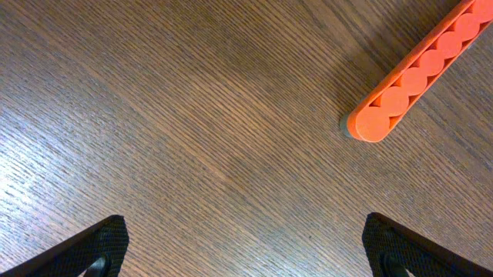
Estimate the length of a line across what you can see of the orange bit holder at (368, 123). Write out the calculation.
Physical size ~ 1.9 cm
Opposite edges: (407, 55), (433, 81)
Apparent size = sqrt((433 - 407)**2 + (81 - 55)**2) = 37 px
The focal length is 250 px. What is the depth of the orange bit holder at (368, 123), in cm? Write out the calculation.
Depth = focal length * physical size / apparent size = 250 * 1.9 / 37 = 12.8 cm
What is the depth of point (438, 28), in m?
0.130
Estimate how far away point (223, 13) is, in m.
0.137
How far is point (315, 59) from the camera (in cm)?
14.3
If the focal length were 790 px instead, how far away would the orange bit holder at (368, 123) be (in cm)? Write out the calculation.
Depth = focal length * physical size / apparent size = 790 * 1.9 / 37 = 40.6 cm
